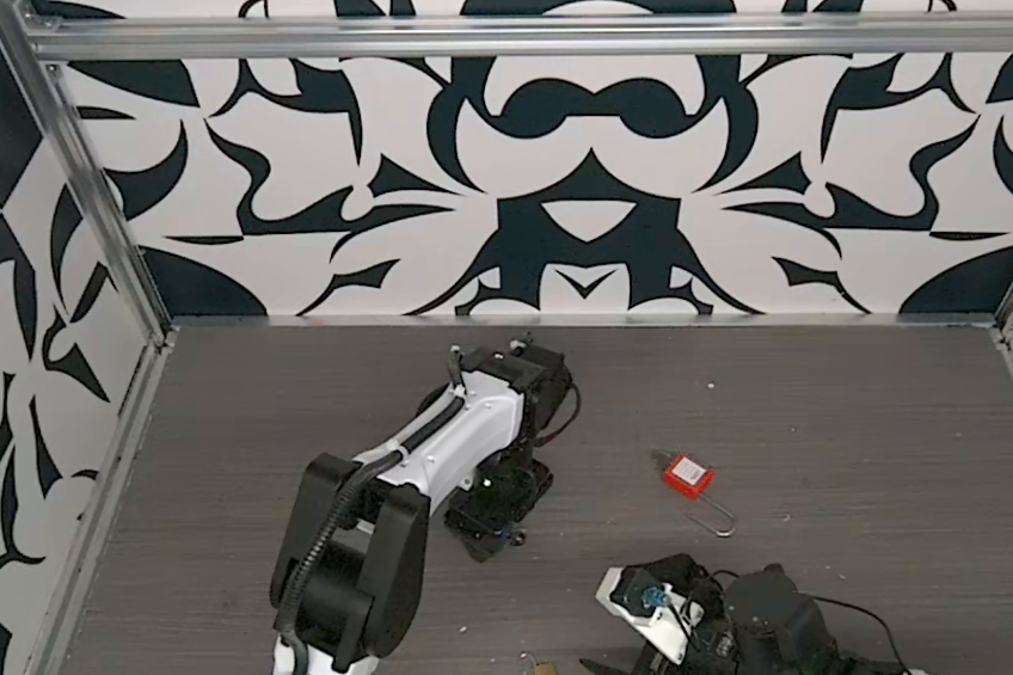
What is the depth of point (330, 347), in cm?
124.1
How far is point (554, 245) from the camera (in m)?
1.191
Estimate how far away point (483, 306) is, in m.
1.269
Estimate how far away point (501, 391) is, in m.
0.768
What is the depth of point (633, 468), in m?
1.097
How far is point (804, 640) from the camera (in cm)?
66.3
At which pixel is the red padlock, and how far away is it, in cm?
(685, 473), 106.4 cm
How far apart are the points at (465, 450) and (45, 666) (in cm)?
60.4
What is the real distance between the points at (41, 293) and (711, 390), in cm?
80.7
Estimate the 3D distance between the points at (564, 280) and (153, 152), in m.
0.537
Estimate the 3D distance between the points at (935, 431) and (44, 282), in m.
1.078
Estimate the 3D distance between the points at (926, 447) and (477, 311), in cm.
62.3
